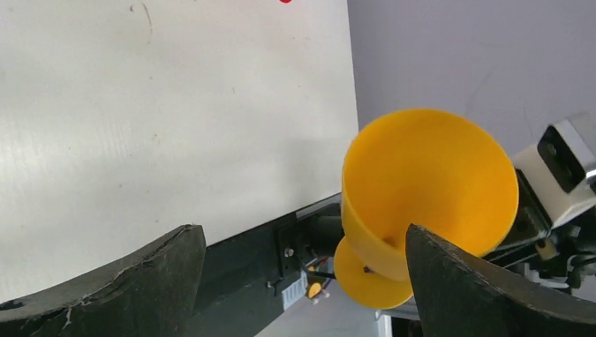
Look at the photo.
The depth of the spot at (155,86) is 14.5 in.
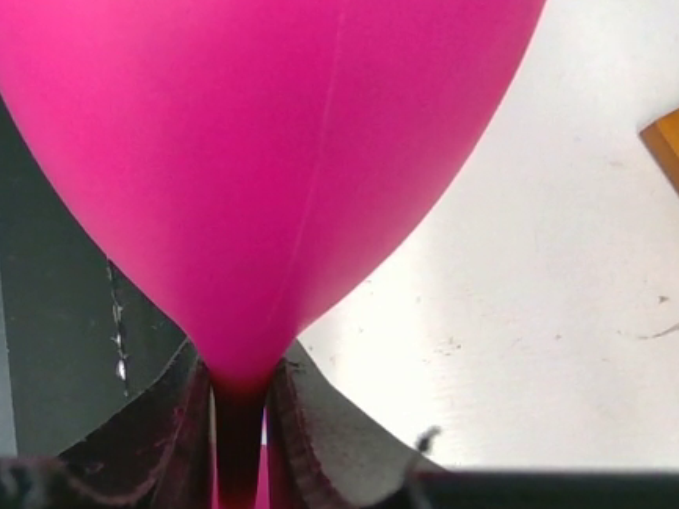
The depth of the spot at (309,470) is 3.0 in.
